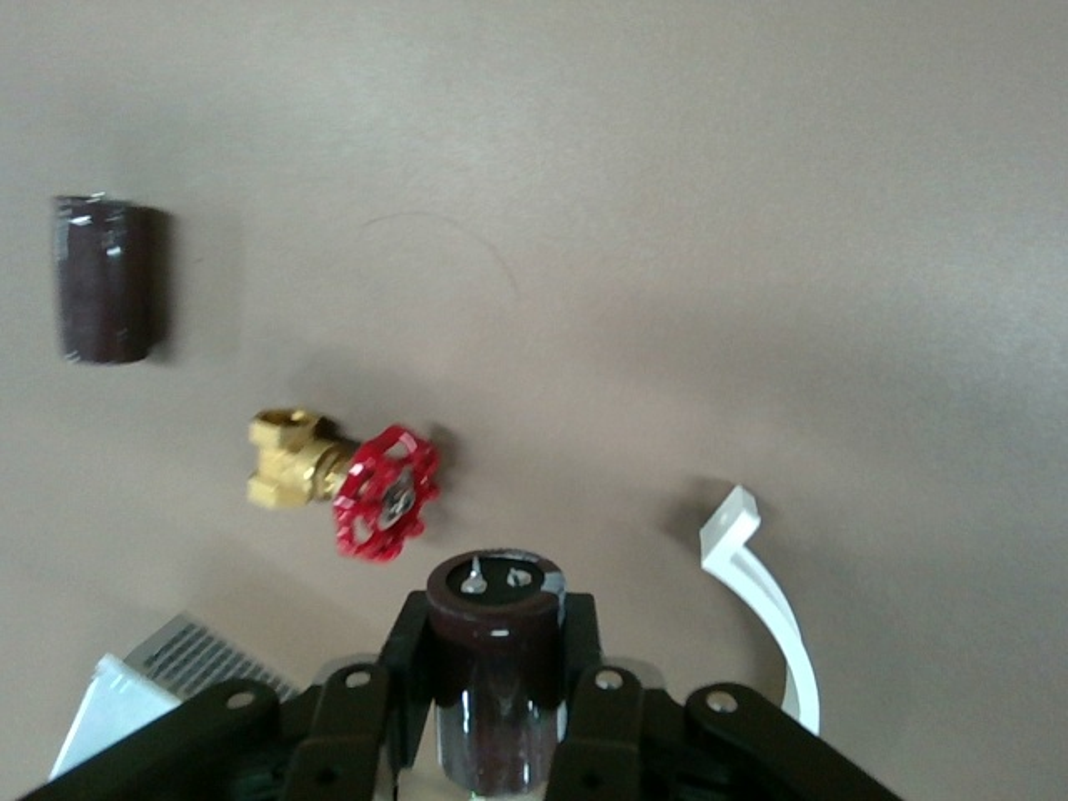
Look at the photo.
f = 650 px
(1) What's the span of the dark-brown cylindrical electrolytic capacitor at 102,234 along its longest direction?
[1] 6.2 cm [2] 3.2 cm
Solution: [1] 6.2 cm
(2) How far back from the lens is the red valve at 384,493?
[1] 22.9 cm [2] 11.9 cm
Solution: [1] 22.9 cm
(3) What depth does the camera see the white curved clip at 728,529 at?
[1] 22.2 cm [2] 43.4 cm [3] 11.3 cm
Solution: [1] 22.2 cm
